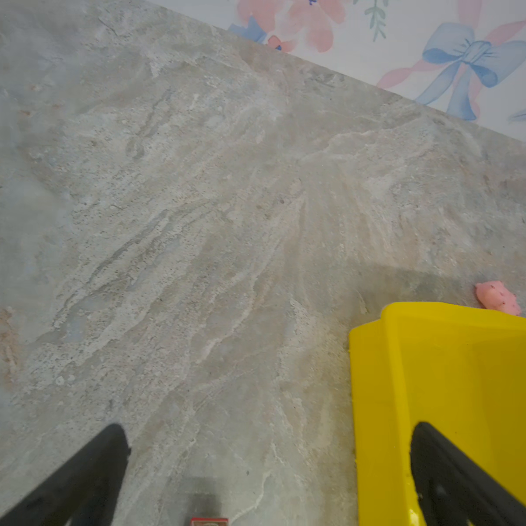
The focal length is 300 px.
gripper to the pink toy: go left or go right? Should be right.
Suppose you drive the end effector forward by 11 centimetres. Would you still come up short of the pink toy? Yes.
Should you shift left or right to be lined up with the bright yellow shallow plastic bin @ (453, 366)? Right!
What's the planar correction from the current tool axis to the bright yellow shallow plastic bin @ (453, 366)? It's 20.3 centimetres right and 14.6 centimetres down.
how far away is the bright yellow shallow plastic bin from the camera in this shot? 32.2 centimetres or so.
